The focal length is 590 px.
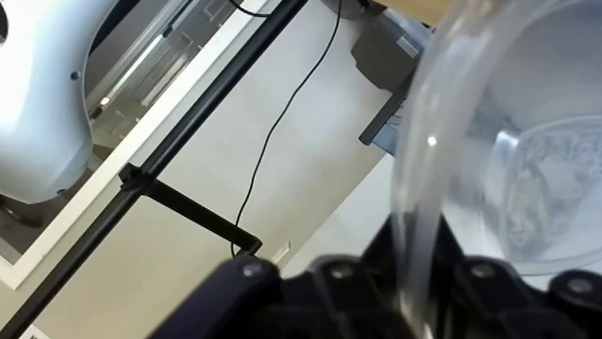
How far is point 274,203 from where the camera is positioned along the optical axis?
7.813 ft

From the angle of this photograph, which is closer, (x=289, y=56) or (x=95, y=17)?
(x=95, y=17)

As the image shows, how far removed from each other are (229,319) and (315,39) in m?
2.135

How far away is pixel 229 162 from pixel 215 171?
66 mm

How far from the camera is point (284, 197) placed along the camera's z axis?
2.381 meters

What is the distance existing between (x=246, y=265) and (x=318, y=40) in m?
2.117

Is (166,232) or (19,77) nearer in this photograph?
(19,77)

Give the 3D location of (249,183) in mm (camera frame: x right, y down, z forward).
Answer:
(-202, 57, 2343)

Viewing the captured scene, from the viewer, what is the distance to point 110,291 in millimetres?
2318

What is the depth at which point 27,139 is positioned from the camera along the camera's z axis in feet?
1.802

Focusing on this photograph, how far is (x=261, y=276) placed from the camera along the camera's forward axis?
12.4 cm

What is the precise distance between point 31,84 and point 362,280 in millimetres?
487

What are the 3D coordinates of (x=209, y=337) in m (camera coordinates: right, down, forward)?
(-0.016, 0.030, 0.105)

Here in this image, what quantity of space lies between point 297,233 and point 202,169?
0.475 m

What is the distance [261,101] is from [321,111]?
0.768 feet

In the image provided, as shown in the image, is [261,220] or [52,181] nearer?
[52,181]

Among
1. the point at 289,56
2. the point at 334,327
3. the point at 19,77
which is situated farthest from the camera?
the point at 289,56

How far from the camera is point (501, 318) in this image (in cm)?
10.5

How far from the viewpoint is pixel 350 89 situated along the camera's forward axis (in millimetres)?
2270

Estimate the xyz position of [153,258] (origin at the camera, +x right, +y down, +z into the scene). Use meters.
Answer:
(-0.578, 0.351, 2.315)

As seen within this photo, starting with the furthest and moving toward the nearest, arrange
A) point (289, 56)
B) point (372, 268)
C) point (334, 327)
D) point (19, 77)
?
point (289, 56)
point (19, 77)
point (372, 268)
point (334, 327)

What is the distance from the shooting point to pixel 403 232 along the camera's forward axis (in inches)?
5.80

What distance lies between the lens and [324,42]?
2192 millimetres
